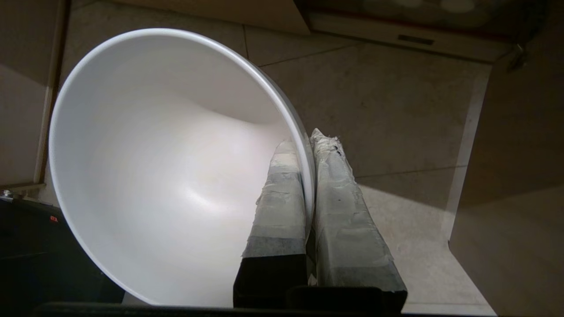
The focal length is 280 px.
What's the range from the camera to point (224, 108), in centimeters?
Point (224, 108) has a depth from the camera of 14.7 cm.
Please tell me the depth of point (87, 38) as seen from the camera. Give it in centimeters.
The camera is separated from point (87, 38) by 97.7 cm.
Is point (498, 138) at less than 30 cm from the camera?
No
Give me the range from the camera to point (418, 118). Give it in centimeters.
The distance from the camera to point (418, 118) is 69.3 cm.
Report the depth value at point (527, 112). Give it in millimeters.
The depth of point (527, 112) is 433 mm.
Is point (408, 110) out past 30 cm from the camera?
Yes
